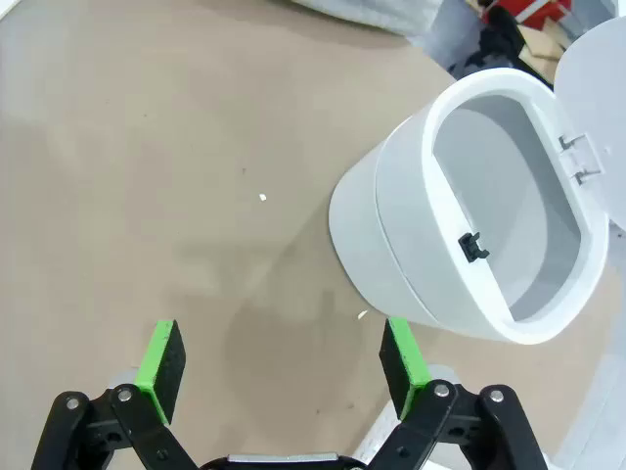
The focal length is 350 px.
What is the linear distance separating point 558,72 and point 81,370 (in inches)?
14.24

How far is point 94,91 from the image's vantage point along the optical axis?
8.93 inches

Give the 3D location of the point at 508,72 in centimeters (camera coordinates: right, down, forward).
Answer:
(10.2, -9.0, 15.2)

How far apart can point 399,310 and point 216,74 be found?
0.734 ft

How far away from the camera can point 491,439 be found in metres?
0.09

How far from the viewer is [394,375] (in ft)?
0.41

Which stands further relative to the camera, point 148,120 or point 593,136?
point 148,120

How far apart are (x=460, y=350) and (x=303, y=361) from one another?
139 mm

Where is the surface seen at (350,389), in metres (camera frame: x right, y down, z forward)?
(0.028, 0.112, 0.256)

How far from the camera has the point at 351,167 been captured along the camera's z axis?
260mm

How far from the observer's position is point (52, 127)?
0.710 ft

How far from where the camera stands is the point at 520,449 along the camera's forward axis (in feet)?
0.23

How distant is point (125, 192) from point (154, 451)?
0.20m

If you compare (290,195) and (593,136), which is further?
(290,195)

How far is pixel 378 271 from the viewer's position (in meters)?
0.21

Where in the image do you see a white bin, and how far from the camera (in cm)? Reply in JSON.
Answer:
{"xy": [391, 225], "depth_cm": 16.8}

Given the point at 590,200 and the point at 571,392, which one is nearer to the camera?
the point at 590,200

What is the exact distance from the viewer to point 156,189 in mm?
235
